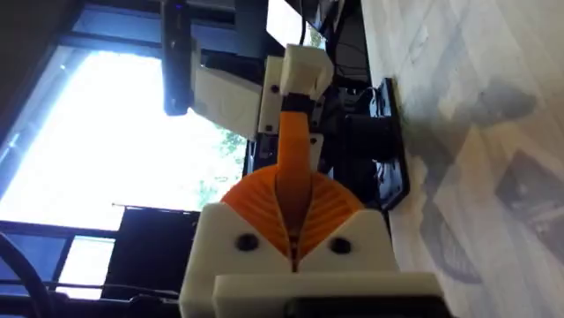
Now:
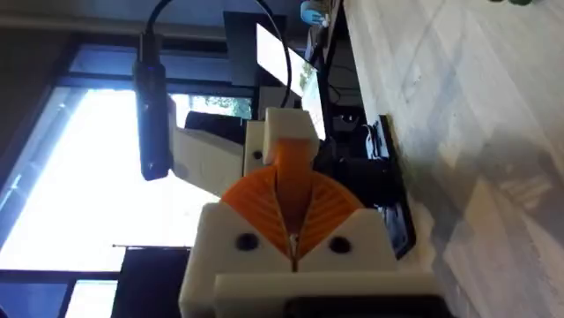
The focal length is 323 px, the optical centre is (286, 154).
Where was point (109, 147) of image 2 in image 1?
[110, 111]
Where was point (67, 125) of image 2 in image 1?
[68, 86]
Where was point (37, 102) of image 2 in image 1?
[39, 59]
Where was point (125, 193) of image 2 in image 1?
[125, 157]
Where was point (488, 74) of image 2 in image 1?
[491, 29]
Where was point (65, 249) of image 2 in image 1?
[64, 207]
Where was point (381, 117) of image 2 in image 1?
[386, 79]
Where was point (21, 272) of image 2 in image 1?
[21, 226]
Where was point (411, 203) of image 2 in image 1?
[408, 157]
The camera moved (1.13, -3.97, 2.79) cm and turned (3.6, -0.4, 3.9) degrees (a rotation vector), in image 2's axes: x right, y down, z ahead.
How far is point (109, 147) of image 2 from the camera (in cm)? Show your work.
Same point in image 1: (110, 111)
Lens distortion: small
Without the rotation = (110, 111) rotated by (-3.6, 0.4, -3.9) degrees = (112, 143)
Shift in y = 143 - 147 = -4 px, too small to triangulate
Depth by eye ~ 277.3 cm
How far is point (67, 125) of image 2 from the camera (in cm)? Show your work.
Same point in image 1: (68, 86)
Lens distortion: small
Without the rotation = (68, 86) rotated by (-3.6, 0.4, -3.9) degrees = (70, 122)
Shift in x = 70 - 67 = 3 px, too small to triangulate
Depth by eye ~ 281.7 cm
